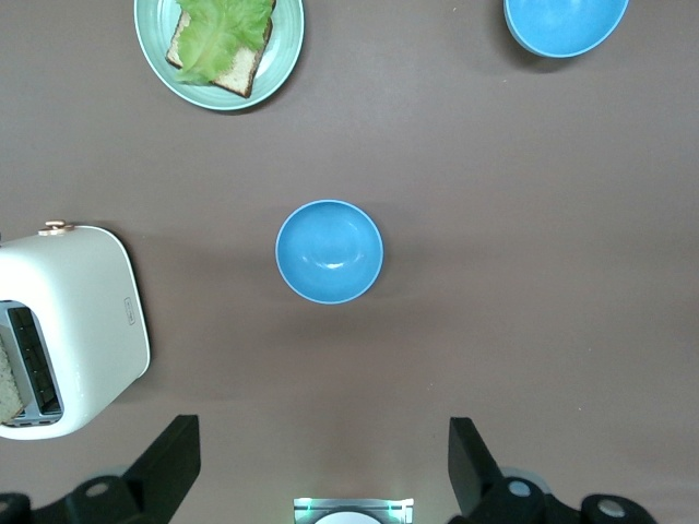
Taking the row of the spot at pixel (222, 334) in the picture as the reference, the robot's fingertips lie below it.
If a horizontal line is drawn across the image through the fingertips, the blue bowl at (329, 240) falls above it.
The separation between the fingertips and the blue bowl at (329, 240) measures 0.411 m.
